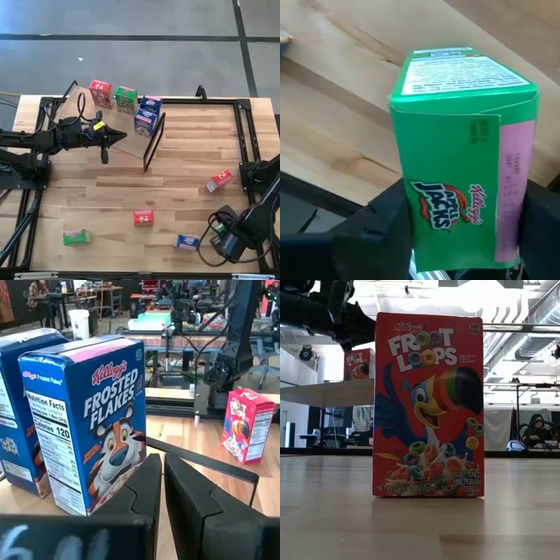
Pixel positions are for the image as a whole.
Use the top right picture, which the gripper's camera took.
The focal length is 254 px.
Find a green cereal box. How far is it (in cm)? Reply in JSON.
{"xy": [459, 148], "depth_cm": 7.4}
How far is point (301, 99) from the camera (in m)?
0.19
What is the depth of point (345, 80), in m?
0.19
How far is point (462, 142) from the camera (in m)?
0.07
